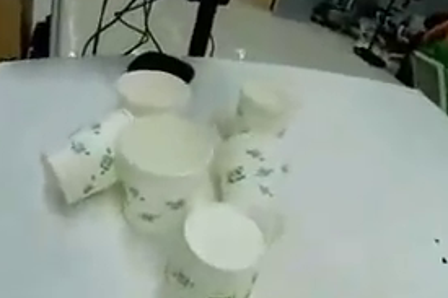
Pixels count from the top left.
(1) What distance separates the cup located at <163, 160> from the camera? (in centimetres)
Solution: 24.5
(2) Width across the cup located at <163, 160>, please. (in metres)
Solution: 0.070
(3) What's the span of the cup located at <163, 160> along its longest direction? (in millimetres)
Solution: 98
